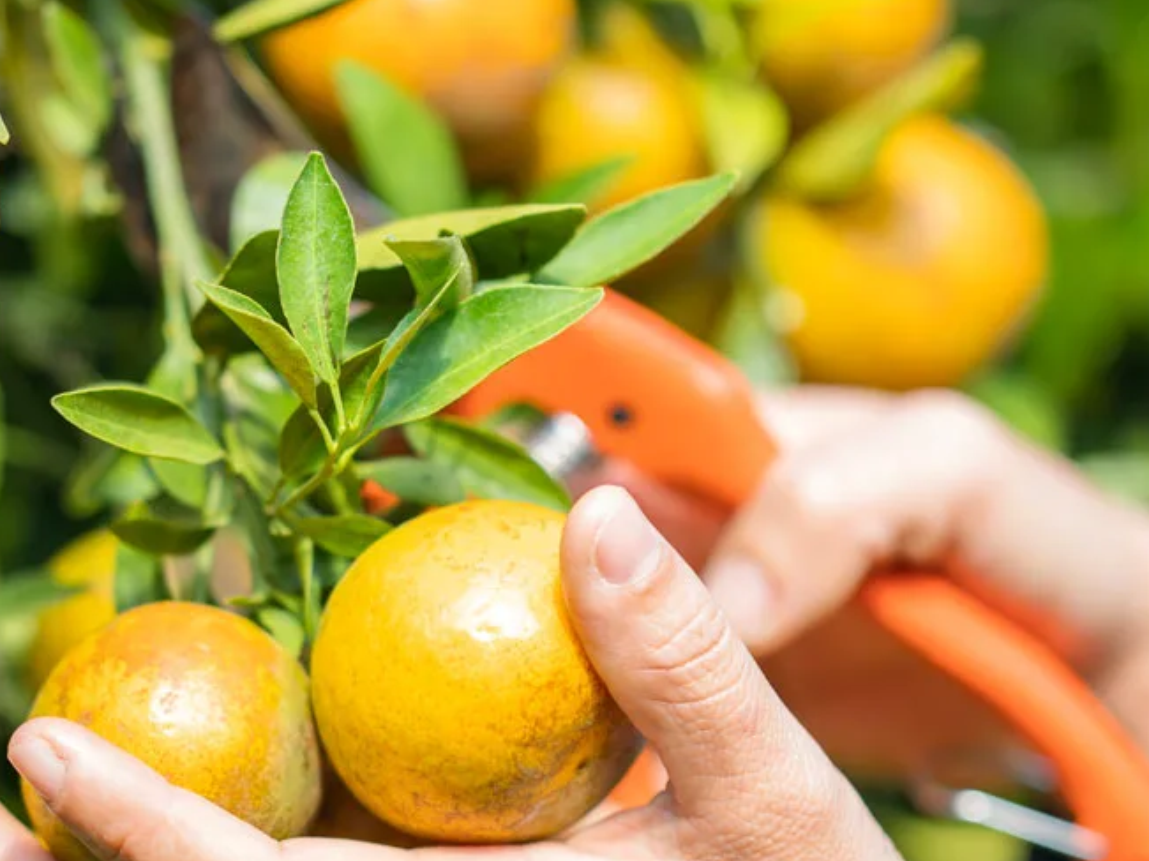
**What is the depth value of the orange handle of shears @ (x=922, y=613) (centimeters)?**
Depth: 66.3 cm.

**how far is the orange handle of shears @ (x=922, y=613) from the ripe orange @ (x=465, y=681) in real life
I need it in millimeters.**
I get 210 mm.

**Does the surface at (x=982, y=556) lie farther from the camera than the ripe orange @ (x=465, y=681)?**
Yes

